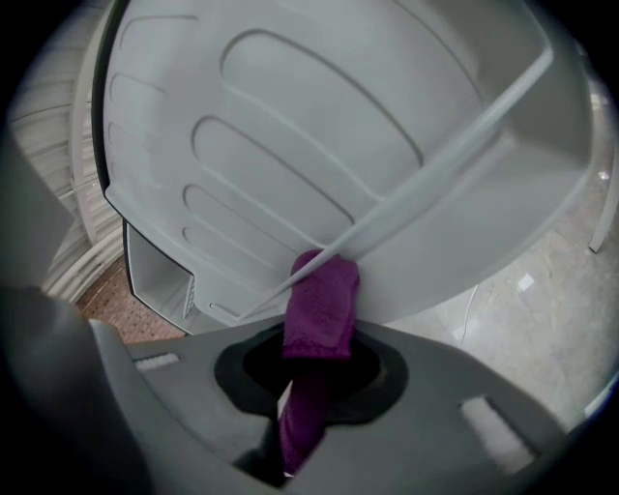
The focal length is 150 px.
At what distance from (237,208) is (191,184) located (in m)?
0.04

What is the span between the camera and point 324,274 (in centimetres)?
9.8

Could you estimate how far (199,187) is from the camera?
91 millimetres

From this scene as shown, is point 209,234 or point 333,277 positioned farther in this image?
point 209,234

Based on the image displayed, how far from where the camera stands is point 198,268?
0.499 ft

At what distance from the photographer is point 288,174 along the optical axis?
0.08 meters

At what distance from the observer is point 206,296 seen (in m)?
0.15

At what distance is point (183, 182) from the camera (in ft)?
0.29

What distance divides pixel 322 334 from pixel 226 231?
111 mm

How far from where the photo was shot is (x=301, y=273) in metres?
0.10

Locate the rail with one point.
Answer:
[426,184]

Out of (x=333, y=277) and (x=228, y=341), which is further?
(x=333, y=277)

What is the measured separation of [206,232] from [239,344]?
10.9 centimetres

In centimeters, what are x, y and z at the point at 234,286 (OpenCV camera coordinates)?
(-9.8, 5.2, 16.5)

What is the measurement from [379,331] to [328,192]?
0.294ft

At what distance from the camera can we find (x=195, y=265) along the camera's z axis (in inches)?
5.94

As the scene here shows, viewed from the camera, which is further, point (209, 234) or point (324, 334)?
point (209, 234)

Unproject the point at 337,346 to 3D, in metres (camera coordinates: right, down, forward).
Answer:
(0.013, 0.054, 0.069)
